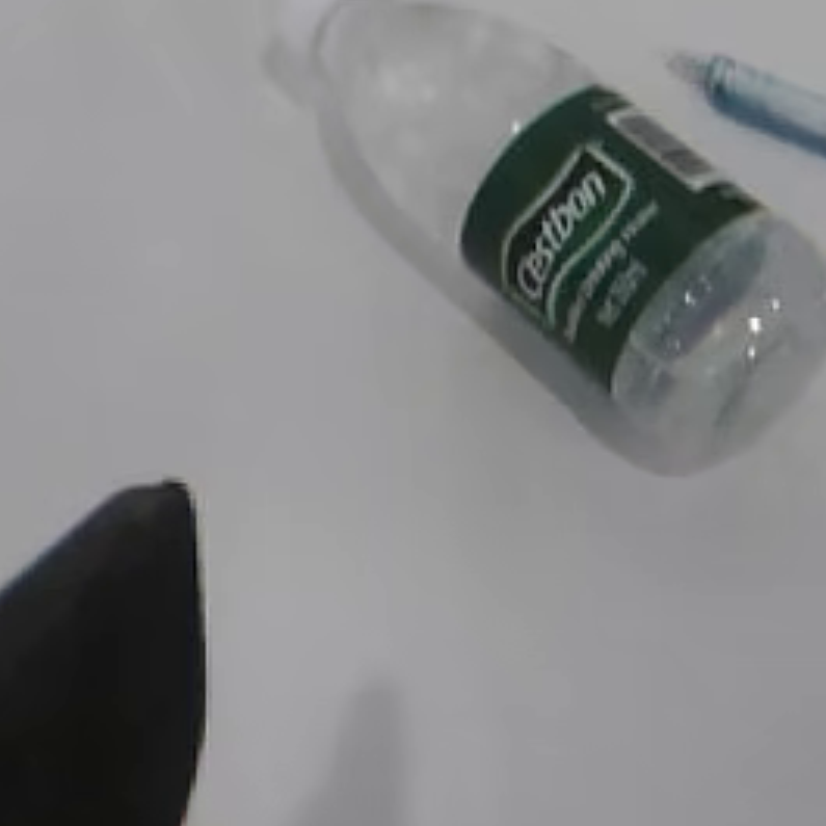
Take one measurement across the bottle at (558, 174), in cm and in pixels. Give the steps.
Real span ≈ 5.6 cm
Endpoints: (467, 267), (627, 105)
Span in the image = sqrt((627 - 467)^2 + (267 - 105)^2) = 228 px
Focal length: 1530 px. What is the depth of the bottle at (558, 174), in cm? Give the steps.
Distance from the camera = focal length * real span / span in the image = 1530 * 5.6 / 228 = 37.6 cm
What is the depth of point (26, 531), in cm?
36.9
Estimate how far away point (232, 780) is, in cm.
33.3
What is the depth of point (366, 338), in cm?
39.8
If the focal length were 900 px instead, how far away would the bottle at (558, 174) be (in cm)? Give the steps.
Distance from the camera = focal length * real span / span in the image = 900 * 5.6 / 228 = 22.1 cm
